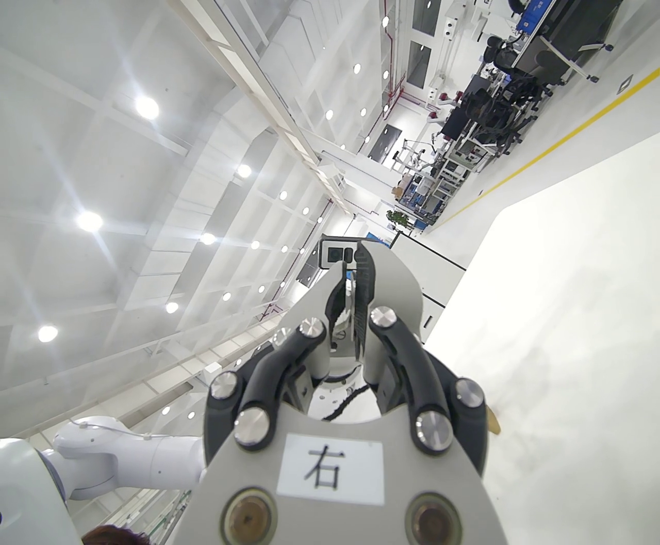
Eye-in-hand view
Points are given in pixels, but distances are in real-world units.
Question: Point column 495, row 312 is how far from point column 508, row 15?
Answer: 162.0 inches

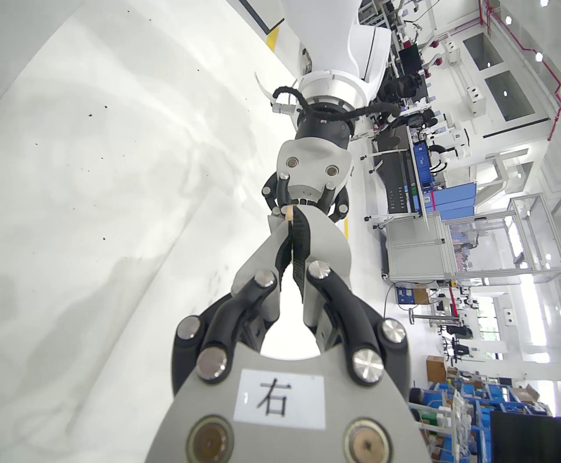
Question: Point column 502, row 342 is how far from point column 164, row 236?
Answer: 301.0 inches

